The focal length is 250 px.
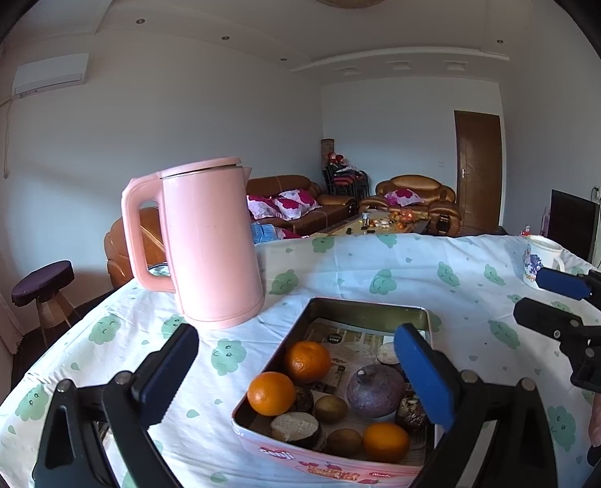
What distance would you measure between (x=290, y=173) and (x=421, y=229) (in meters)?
2.447

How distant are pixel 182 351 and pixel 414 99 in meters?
4.757

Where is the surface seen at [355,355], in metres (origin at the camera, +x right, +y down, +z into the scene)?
(0.064, 0.128, 0.254)

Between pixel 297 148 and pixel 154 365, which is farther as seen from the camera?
pixel 297 148

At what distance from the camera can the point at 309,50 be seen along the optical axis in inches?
111.48

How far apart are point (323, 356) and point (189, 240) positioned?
210mm

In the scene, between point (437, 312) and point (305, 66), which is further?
point (305, 66)

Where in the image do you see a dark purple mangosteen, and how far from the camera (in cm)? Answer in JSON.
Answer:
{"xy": [376, 390], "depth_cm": 16.0}

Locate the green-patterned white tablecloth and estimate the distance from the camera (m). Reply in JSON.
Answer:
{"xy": [382, 279], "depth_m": 0.414}

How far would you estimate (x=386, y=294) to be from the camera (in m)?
0.385

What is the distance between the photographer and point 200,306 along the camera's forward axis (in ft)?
1.014

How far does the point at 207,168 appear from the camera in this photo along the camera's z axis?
269mm

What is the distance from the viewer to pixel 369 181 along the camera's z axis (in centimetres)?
433.0

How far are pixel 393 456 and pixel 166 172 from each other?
1.203 feet

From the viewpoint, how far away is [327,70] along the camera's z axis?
350.2 cm

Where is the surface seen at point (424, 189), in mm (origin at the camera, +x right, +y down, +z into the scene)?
(1969, -890, 3453)

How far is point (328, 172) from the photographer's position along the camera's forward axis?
13.826 ft

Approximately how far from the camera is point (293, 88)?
361.7cm

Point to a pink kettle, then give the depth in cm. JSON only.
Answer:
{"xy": [213, 248], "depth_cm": 29.4}

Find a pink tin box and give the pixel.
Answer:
[330, 468]

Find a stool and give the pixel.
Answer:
(44, 283)

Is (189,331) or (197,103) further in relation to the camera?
(197,103)
